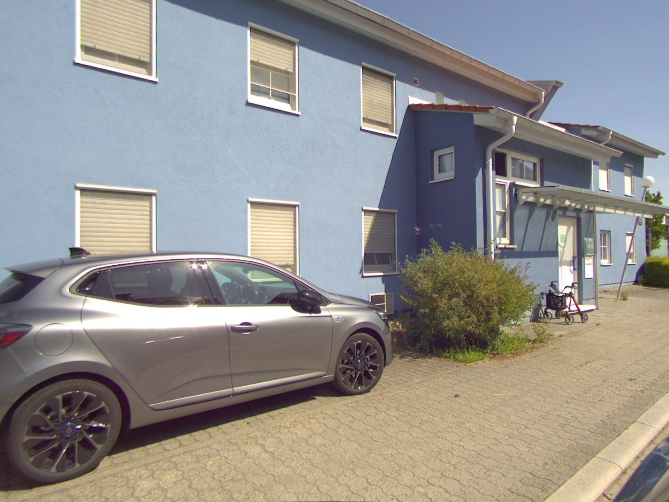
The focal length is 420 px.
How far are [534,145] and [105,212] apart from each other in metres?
8.26

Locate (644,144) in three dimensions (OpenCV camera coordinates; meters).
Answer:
(12.54, -4.15, 16.79)

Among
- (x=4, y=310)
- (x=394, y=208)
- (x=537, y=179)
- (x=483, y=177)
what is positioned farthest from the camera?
(x=537, y=179)

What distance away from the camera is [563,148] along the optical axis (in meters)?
9.63

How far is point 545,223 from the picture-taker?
9165mm

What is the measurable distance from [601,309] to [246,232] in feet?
29.3

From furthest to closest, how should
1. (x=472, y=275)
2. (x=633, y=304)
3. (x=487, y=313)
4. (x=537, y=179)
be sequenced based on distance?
(x=633, y=304) → (x=537, y=179) → (x=487, y=313) → (x=472, y=275)

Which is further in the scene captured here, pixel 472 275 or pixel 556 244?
pixel 556 244

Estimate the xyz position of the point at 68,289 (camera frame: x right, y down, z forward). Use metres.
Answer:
(-1.77, 0.25, 2.75)

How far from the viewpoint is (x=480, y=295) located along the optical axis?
5828mm

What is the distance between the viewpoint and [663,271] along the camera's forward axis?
17.3 m

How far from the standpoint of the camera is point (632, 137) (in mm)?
15687

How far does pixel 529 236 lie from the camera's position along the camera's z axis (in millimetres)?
8783

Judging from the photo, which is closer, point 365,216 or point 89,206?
point 89,206

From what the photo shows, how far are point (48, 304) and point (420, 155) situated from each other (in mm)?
7545

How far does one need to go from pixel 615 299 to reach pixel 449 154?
7735 mm

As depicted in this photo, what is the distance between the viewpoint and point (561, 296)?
8605mm

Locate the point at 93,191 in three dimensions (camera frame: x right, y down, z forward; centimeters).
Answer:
(-313, -74, 536)

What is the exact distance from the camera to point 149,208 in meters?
5.79

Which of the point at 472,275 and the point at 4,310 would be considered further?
the point at 472,275

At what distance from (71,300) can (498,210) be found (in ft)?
25.3

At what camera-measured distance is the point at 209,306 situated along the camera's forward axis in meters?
4.85

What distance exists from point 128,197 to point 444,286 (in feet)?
15.1
